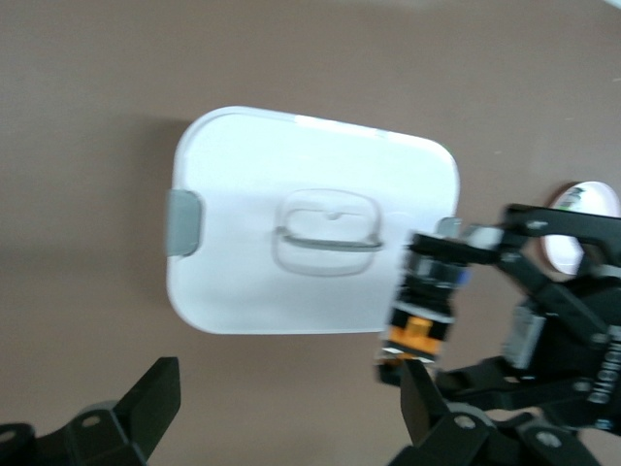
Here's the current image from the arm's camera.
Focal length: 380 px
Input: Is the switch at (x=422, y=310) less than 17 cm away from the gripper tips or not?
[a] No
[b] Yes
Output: b
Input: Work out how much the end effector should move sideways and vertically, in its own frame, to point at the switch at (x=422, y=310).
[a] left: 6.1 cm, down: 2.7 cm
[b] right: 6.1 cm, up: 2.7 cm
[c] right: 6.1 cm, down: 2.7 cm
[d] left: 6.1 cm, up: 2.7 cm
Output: b
